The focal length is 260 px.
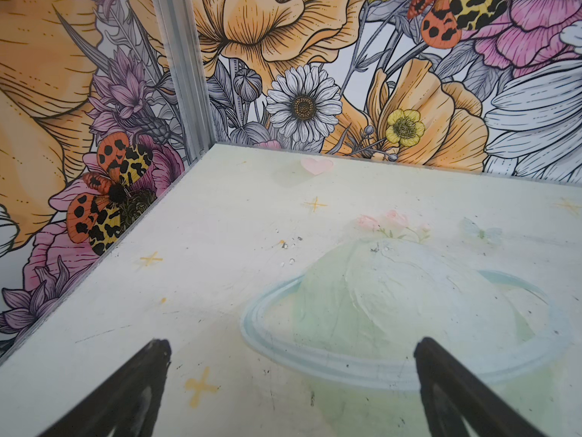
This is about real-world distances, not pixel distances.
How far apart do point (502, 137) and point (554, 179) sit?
0.381 feet

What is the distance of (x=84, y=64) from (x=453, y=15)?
0.44m

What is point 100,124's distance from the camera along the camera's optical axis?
0.985 feet

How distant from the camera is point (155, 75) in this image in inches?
14.59

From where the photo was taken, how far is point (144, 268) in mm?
260

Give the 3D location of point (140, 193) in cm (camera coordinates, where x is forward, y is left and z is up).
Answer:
(37.7, 22.1, 3.4)

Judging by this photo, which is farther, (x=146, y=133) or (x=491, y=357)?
(x=146, y=133)

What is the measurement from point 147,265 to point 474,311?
31.0cm

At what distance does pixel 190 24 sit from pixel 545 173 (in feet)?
1.94

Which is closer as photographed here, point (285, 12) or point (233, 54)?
point (285, 12)

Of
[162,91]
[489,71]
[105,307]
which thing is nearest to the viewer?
[105,307]

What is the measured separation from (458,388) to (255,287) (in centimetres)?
18.8

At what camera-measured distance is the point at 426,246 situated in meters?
0.28

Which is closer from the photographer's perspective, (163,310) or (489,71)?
(163,310)

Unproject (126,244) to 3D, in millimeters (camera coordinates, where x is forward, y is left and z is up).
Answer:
(284, 180, -26)

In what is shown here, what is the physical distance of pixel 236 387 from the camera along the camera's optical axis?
0.607ft

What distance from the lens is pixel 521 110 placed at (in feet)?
1.16

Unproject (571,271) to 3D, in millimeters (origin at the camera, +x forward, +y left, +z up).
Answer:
(255, -280, -49)

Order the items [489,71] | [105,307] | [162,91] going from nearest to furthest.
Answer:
[105,307]
[489,71]
[162,91]

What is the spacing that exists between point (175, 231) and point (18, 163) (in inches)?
5.64

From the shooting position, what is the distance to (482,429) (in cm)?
6.8

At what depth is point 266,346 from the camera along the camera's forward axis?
0.672 ft

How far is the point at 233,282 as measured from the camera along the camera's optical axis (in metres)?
0.25
